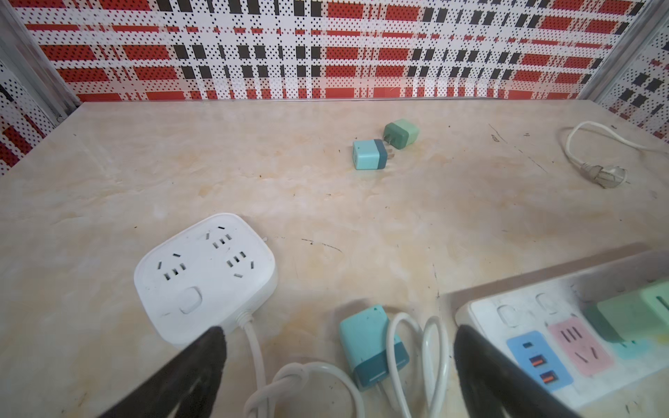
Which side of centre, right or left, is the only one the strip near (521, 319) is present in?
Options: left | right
right

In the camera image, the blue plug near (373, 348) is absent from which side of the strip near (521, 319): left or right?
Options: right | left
right

